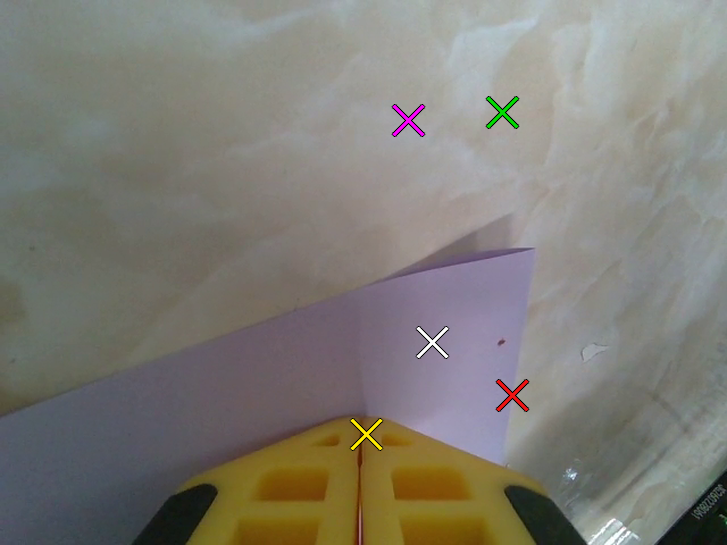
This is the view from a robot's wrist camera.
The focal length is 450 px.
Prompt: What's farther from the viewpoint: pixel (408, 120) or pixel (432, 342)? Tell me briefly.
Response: That would be pixel (432, 342).

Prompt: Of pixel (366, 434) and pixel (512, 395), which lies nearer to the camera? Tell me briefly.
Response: pixel (366, 434)

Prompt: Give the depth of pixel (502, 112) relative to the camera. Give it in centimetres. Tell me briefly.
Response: That's 8.4 centimetres.

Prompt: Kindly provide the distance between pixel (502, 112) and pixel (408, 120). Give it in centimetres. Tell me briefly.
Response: roughly 2.3 centimetres

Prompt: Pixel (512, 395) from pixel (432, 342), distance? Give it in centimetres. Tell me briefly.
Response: Around 4.3 centimetres.

